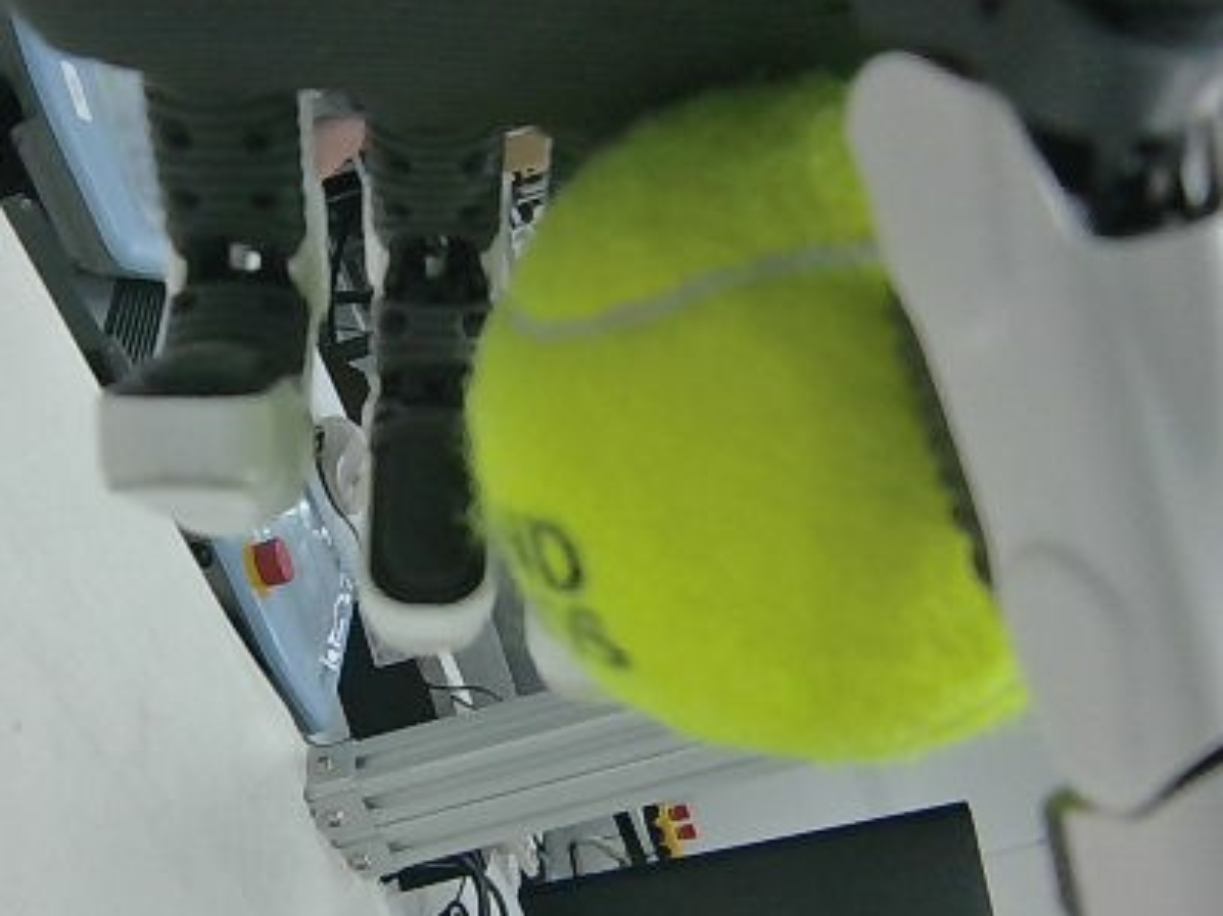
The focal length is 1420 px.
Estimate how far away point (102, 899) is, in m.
0.44
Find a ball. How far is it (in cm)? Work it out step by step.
Location: (721, 510)
Opposite edges: (614, 144), (797, 754)
Apparent size = sqrt((797 - 614)**2 + (754 - 144)**2) = 637 px
Physical size ~ 4.7 cm
Distance = focal length * physical size / apparent size = 1420 * 4.7 / 637 = 10.5 cm
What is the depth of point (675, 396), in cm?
10.0
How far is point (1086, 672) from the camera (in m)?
0.08
